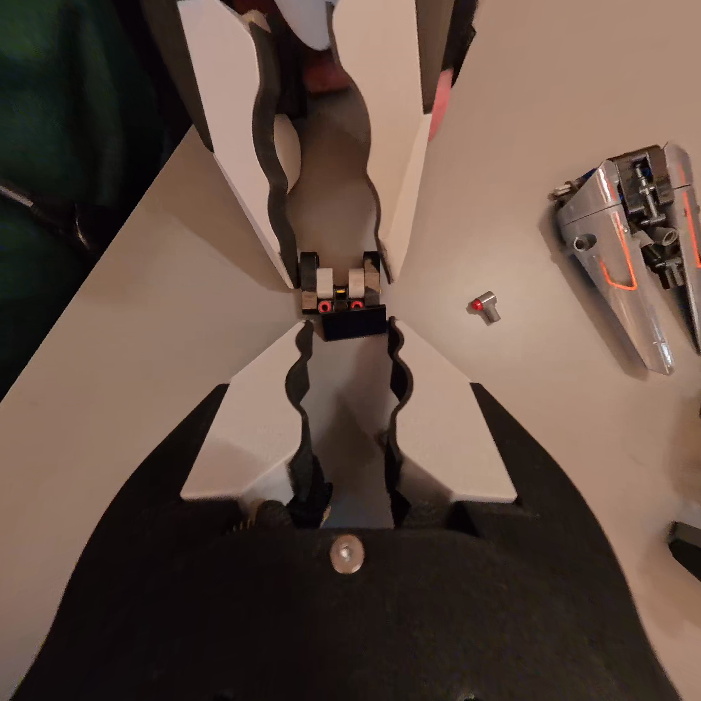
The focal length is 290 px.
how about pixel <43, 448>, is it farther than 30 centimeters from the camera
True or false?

False

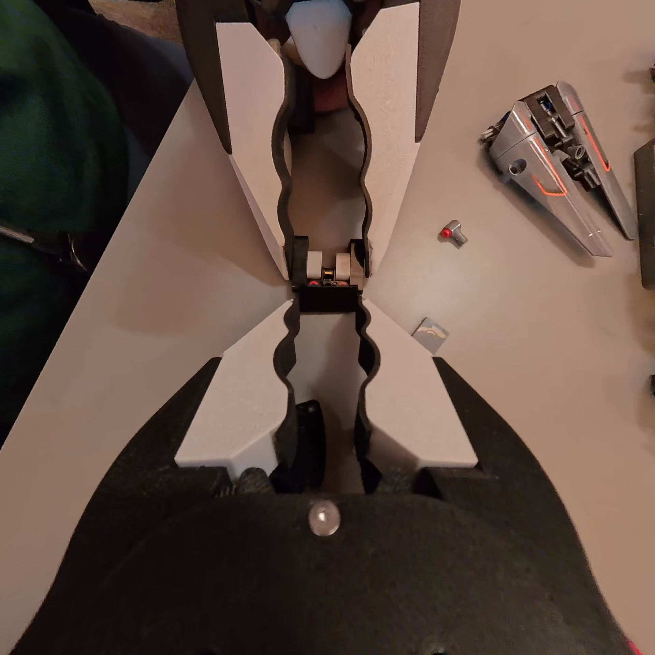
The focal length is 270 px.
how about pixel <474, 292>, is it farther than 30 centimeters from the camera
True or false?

False

